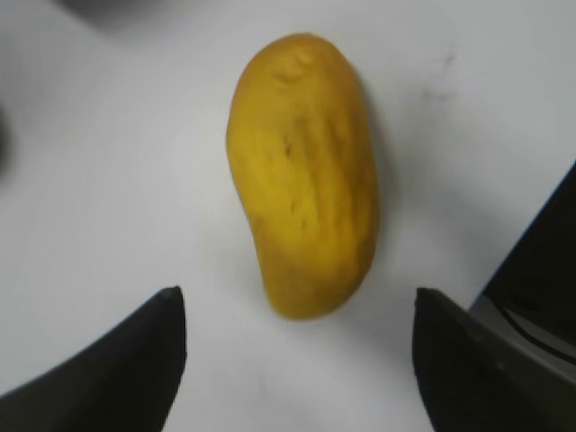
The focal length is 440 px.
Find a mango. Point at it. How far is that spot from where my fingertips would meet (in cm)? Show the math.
Where the fingertips would meet: pixel (298, 323), depth: about 12.0 cm
Mango: pixel (305, 172), depth: about 15.8 cm
Ahead = object depth - fingertip depth = 15.8 - 12.0 = 3.8 cm
Right of the fingertips: about 0.3 cm
Down from the fingertips: about -4.4 cm
Distance = sqrt(ahead^2 + right^2 + down^2) = sqrt(3.8^2 + 0.3^2 + (-4.4)^2) = 5.8 cm
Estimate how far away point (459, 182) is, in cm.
20.5
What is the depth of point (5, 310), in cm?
22.7
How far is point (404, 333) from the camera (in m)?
0.212
